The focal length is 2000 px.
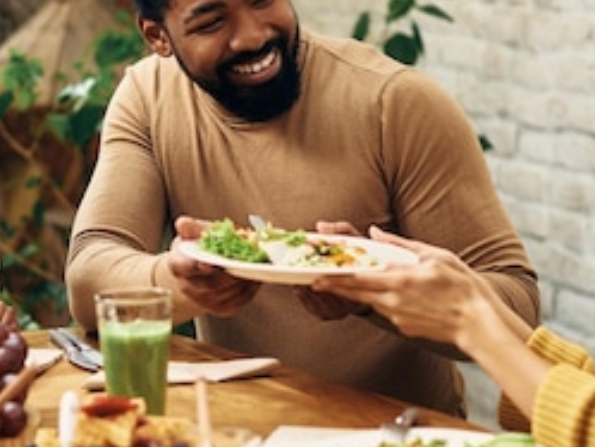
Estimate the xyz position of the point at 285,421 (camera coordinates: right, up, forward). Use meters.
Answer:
(-0.01, -0.24, 2.41)

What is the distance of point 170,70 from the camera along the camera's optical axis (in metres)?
3.15

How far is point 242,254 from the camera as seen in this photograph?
2.60 metres

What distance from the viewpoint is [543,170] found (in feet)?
15.5

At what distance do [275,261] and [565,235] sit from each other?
2165 mm

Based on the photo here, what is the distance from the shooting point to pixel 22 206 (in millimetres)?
5064

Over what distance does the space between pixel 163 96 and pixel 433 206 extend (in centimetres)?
48

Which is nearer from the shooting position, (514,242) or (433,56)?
(514,242)

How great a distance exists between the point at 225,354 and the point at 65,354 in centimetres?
23

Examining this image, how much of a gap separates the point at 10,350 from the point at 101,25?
10.2 feet

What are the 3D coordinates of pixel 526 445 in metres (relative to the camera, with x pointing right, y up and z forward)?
(0.24, -0.24, 2.13)

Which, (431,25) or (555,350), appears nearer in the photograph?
(555,350)

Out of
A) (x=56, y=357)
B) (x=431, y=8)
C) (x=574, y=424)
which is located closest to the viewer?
(x=574, y=424)

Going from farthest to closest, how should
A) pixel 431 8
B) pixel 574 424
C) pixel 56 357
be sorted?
1. pixel 431 8
2. pixel 56 357
3. pixel 574 424

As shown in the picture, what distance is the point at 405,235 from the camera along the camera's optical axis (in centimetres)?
301

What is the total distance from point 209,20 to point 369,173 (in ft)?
1.08

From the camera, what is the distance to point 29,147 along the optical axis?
5196 mm

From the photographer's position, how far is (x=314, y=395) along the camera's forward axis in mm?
2539

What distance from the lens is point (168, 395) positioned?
2.54m

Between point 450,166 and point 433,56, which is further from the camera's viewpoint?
point 433,56

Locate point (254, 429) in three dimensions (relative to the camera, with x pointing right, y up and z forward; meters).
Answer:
(-0.05, -0.24, 2.37)

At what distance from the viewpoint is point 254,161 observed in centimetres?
302

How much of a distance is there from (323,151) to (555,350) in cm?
71
